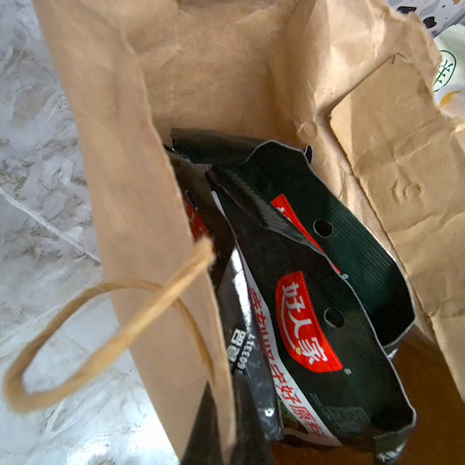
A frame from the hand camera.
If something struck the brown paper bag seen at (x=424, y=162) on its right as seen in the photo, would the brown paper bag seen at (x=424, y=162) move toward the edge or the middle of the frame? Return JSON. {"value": "the middle"}
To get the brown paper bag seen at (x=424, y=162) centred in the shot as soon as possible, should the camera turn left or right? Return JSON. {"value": "right"}
